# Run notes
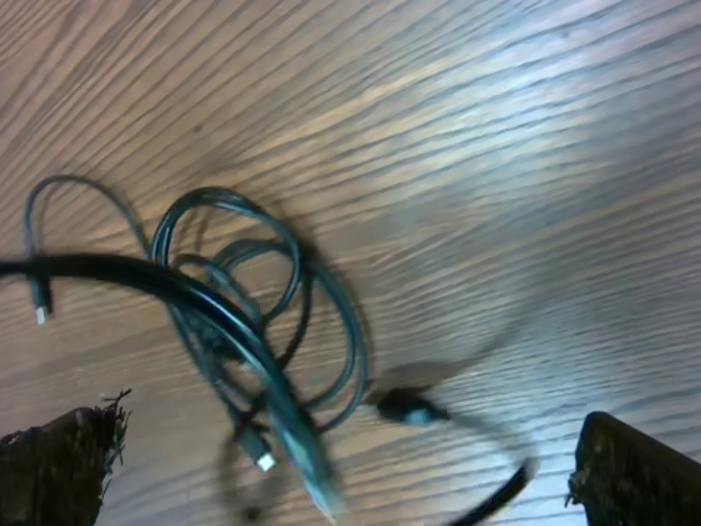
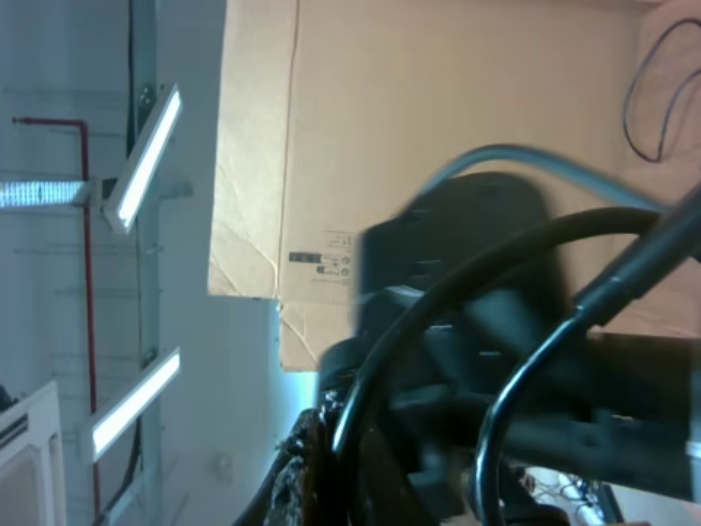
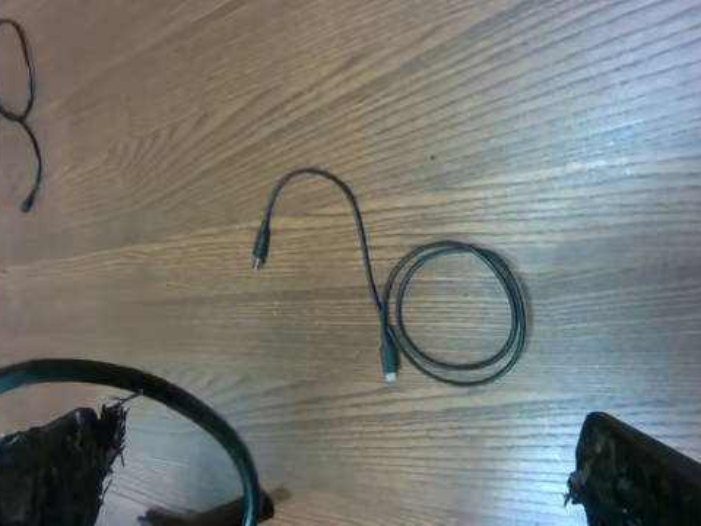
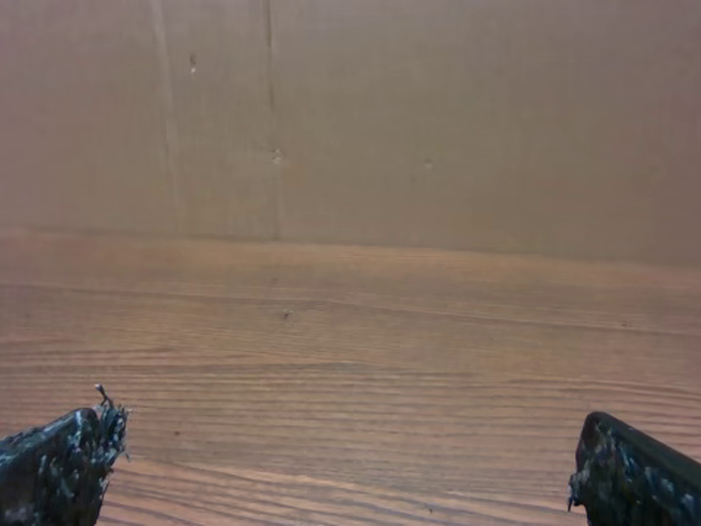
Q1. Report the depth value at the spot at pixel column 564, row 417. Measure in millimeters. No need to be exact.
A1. 354mm

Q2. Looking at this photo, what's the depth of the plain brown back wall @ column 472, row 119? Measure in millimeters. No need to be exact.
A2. 562mm

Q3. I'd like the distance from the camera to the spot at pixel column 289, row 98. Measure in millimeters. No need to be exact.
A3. 579mm

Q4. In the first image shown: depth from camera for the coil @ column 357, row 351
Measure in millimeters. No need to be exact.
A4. 251mm

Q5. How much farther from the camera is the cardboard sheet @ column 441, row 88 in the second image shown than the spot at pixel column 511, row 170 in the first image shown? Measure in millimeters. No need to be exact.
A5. 717mm

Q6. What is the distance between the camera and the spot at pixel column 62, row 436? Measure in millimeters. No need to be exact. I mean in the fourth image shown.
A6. 79mm

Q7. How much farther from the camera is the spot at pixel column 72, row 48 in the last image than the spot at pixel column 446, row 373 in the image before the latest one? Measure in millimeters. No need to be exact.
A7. 196mm

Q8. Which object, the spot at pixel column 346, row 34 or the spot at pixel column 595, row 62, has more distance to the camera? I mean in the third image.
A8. the spot at pixel column 346, row 34

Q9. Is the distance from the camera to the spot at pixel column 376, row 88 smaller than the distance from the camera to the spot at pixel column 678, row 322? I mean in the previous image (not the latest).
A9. no

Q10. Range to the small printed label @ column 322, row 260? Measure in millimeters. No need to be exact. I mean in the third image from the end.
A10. 966mm

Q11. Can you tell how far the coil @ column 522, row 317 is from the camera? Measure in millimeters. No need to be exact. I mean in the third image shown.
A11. 346mm

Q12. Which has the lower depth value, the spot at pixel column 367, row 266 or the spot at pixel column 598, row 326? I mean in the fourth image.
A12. the spot at pixel column 598, row 326

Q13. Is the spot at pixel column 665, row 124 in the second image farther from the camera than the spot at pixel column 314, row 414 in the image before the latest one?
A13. yes

